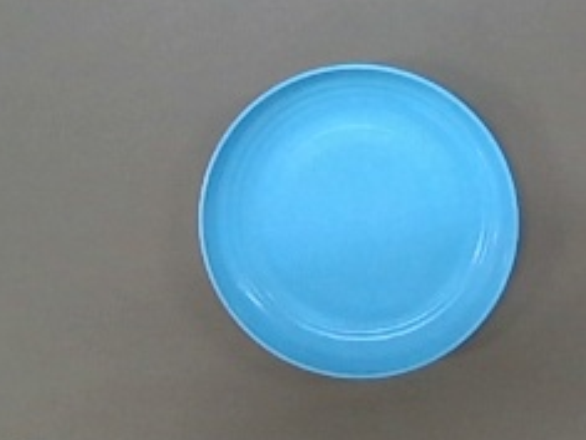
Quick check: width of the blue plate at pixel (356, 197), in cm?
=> 19.7 cm
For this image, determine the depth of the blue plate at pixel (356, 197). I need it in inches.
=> 24.1 in
